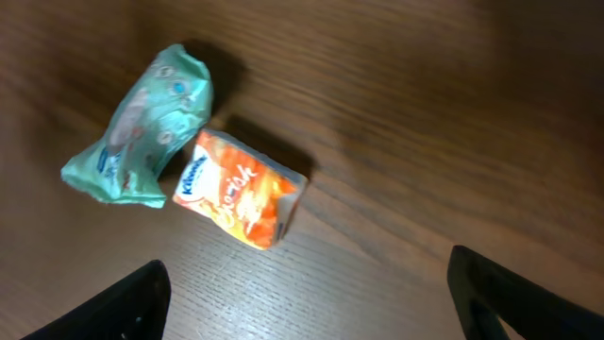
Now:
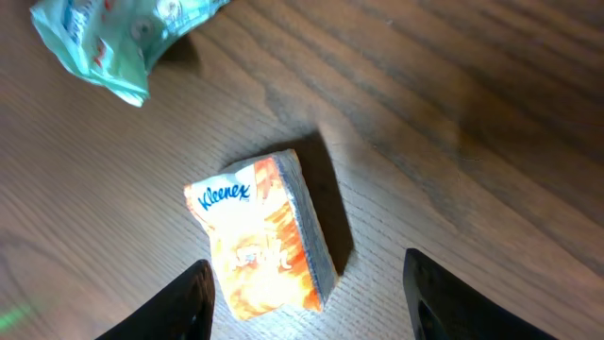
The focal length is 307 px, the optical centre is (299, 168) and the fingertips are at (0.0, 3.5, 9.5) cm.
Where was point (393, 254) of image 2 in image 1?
[329, 284]
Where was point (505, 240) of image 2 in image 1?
[410, 264]
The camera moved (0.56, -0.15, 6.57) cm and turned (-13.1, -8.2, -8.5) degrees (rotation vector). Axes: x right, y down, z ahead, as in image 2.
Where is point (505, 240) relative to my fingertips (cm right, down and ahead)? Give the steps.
Same point in image 1: (410, 264)
Lens distortion: small
With the camera's turn undone = (410, 264) rotated by (13.1, 8.2, 8.5) degrees = (445, 213)
Parallax in x = 445 - 505 = -60 px
Pixels from centre = 445 - 299 = 146 px
Depth = (focal length * move right - pixels from centre * move ahead) / parallax = (307 * 0.56 - 146 * 6.57) / (-60) = (171.92 - 959.22) / (-60) = -787.3 / (-60) = 13.1 cm
Right of the camera = (x - centre x) * depth / focal length = (505 - 299) * 13.1 / 307 = 8.8 cm
Down from the camera = (y - centre y) * depth / focal length = (240 - 168) * 13.1 / 307 = 3.1 cm
From the fingertips = (right, down, depth) - fingertips = (8.8, 3.1, 13.1) - (0.0, 3.5, 9.5) = (8.8, -0.4, 3.6) cm
Between the fingers? no
